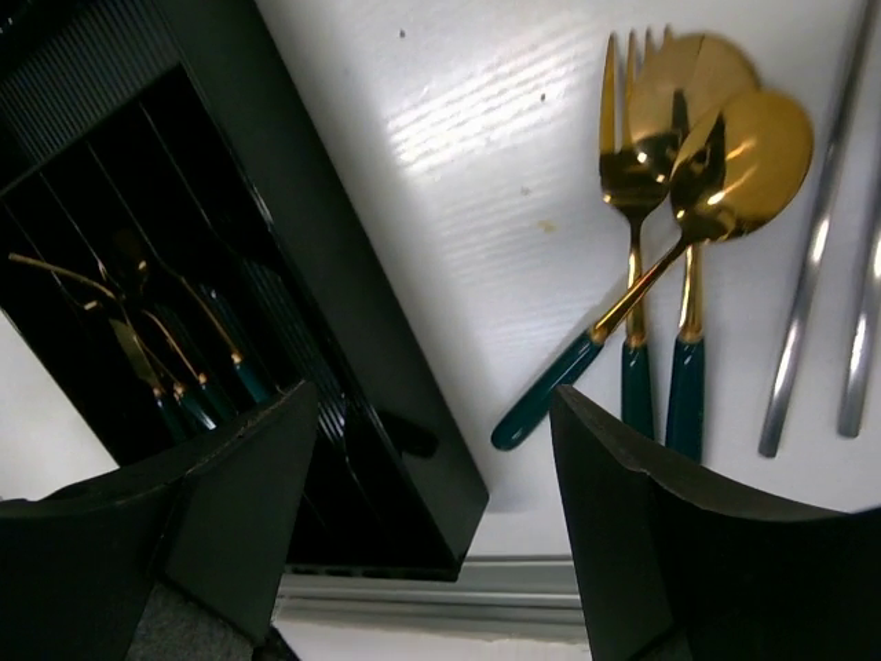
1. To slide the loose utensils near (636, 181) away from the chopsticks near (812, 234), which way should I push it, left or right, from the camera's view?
left
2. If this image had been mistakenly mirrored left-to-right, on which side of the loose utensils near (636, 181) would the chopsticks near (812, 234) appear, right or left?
left
